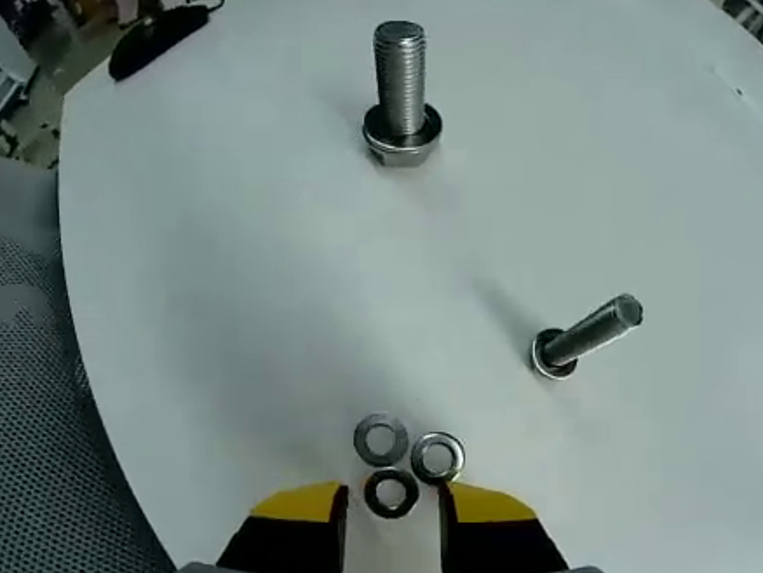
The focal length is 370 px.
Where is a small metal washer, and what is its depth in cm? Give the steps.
Location: (436, 439)
Edge pixels: (411, 458), (464, 458)
Apparent size = 464 − 411 = 53 px
Real size ≈ 1.9 cm
Depth = focal length × real size / apparent size = 370 × 1.9 / 53 = 13.3 cm
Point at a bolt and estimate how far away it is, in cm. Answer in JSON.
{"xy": [401, 128], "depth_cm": 14.0}
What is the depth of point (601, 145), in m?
0.16
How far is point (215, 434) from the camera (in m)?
0.13
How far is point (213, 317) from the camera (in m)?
0.15
